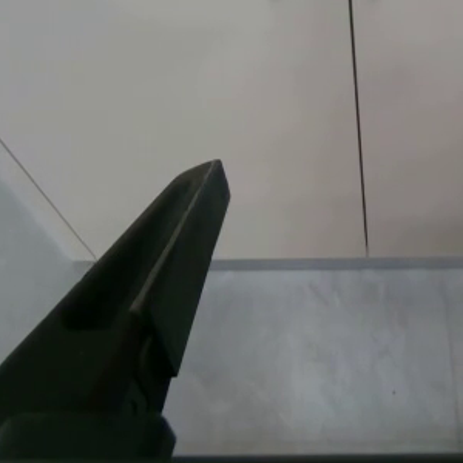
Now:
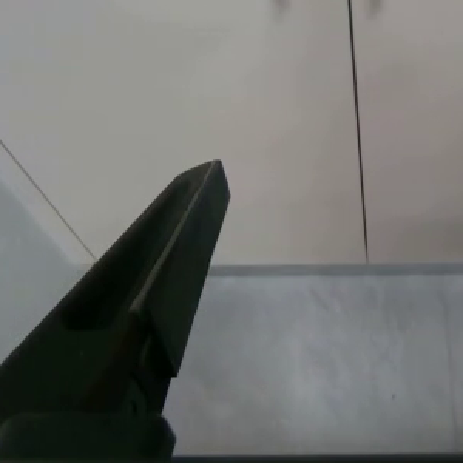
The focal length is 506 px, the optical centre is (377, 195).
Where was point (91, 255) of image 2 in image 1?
[91, 253]
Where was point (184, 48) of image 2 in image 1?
[179, 31]
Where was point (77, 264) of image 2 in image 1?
[76, 261]
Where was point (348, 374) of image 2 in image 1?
[348, 370]
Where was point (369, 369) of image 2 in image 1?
[370, 365]
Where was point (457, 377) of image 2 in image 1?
[459, 373]
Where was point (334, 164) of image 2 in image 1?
[333, 153]
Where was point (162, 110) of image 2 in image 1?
[158, 96]
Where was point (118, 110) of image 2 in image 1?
[112, 96]
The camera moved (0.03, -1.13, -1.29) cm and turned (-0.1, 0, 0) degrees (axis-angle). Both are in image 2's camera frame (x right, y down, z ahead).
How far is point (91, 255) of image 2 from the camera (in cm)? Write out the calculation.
Same point in image 1: (91, 253)
Lens distortion: small
Corrected for the turn = (91, 253) rotated by (0.1, 0, 0) degrees = (91, 252)
Disparity in y = 252 - 255 = -3 px, too small to triangulate
Depth ≈ 69.0 cm
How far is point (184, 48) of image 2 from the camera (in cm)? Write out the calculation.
Same point in image 1: (179, 31)
Lens distortion: small
Corrected for the turn = (179, 31) rotated by (0.1, 0, 0) degrees = (179, 30)
Disparity in y = 30 - 48 = -18 px
Pixels from centre = 30 - 195 = -165 px
Depth = (focal length × move down - pixels from centre × move ahead) / disparity = (506 × (-1.13) - (-165) × (-1.29)) / (-18) = (-571.78 - 212.85) / (-18) = -784.63 / (-18) = 43.6 cm
